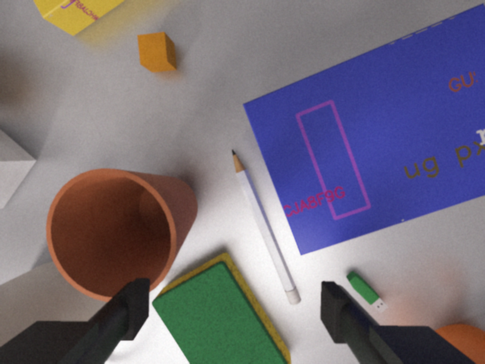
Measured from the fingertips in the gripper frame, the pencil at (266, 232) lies 1.0 in right, 0.8 in up and 3.1 in forward.
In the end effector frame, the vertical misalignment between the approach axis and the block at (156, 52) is 6.2 in up.
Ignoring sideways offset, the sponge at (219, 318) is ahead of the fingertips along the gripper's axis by 2.9 in.
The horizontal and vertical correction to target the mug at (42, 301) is 5.7 in left and 1.1 in down.
